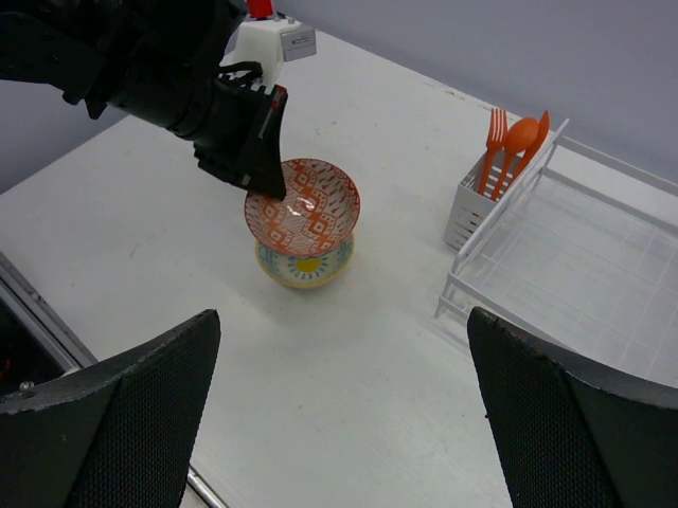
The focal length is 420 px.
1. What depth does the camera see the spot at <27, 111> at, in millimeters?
653 mm.
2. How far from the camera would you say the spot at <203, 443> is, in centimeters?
43.7 cm.
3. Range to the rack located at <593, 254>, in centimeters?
54.6 cm.
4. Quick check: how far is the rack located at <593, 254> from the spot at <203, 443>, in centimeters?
53.0 cm.
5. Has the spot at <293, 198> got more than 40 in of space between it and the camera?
No.
